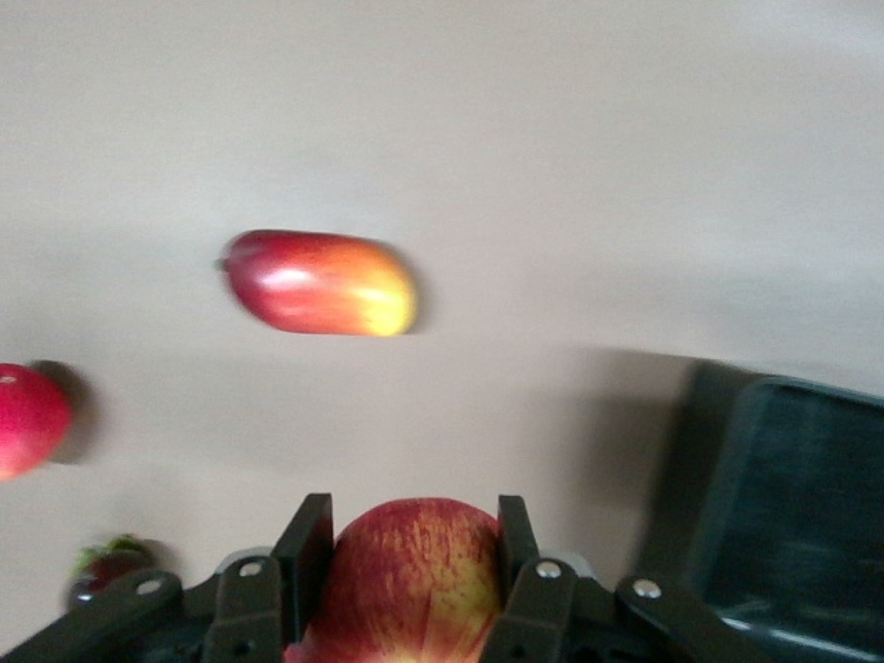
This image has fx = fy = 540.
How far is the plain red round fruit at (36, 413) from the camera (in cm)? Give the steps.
Real size ≈ 6.6 cm
Endpoints: (36, 370), (36, 466)
Size in the image = 466 - 370 = 96 px
Distance from the camera = focal length × real size / size in the image = 540 × 6.6 / 96 = 37.1 cm
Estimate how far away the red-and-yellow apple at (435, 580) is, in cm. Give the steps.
Real size ≈ 4.3 cm
Endpoints: (326, 580), (497, 580)
Size in the image = 497 - 326 = 171 px
Distance from the camera = focal length × real size / size in the image = 540 × 4.3 / 171 = 13.6 cm
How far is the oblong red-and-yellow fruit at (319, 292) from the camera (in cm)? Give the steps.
Real size ≈ 6.1 cm
Endpoints: (316, 333), (324, 234)
Size in the image = √((324 - 316)² + (333 - 234)²) = 99 px
Distance from the camera = focal length × real size / size in the image = 540 × 6.1 / 99 = 33.3 cm
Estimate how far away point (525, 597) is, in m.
0.105
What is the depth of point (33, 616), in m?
0.436
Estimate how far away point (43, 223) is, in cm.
38.1
